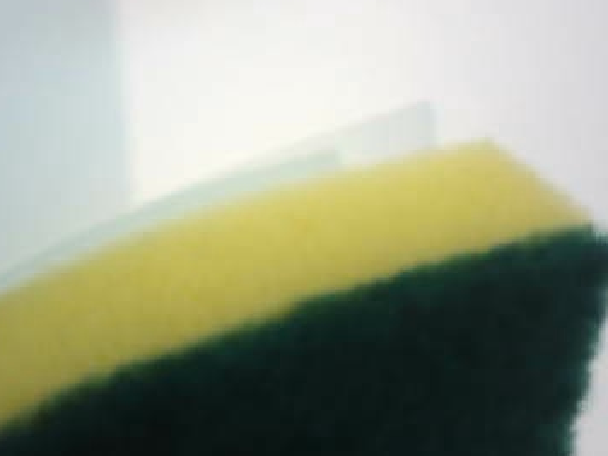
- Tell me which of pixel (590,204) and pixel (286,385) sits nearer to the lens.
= pixel (286,385)
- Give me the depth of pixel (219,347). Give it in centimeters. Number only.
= 7
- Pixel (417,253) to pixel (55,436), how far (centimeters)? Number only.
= 4
